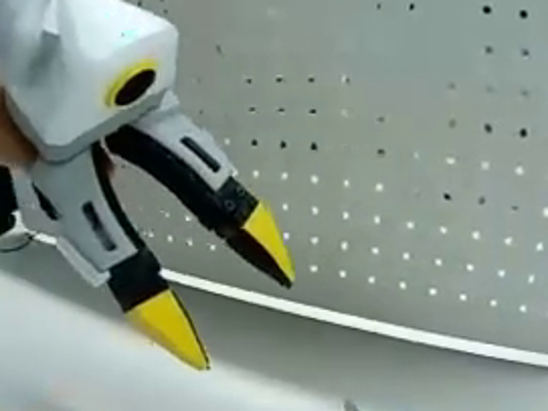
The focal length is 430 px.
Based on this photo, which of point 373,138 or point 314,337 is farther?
point 314,337

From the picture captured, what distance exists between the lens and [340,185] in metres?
0.33

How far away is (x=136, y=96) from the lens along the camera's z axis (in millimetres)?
179

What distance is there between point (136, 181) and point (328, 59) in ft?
0.76

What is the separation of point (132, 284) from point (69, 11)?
128 millimetres

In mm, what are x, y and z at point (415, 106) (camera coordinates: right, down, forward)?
(100, -67, 280)

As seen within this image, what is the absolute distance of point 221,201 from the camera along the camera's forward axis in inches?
9.09

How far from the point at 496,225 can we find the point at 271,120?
7.41 inches

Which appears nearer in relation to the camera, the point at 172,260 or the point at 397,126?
the point at 397,126

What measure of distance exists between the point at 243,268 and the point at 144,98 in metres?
0.24

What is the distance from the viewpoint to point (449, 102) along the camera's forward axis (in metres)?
0.27

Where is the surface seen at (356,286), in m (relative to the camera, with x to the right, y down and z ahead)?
(0.071, 0.066, 0.349)

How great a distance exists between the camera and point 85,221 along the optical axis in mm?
187

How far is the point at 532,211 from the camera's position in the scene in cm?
26.5

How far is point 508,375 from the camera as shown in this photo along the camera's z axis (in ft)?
0.94

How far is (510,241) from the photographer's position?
280mm

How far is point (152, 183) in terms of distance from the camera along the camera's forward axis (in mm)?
409

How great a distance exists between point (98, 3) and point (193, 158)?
99 millimetres

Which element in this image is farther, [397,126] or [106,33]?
[397,126]

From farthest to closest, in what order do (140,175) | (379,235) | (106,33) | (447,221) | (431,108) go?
1. (140,175)
2. (379,235)
3. (447,221)
4. (431,108)
5. (106,33)

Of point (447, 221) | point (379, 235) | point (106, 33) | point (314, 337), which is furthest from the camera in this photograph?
point (314, 337)

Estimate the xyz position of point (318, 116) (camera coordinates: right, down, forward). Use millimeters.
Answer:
(35, -66, 314)

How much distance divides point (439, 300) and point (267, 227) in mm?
169
